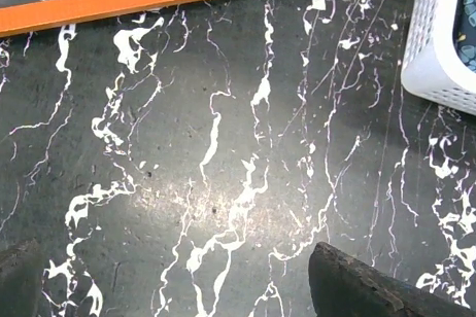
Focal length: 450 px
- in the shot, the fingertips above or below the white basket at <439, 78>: Below
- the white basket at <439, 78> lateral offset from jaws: Right 20.3 centimeters
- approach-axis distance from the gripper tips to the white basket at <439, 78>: 20.9 centimeters
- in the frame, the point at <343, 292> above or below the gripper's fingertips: Below
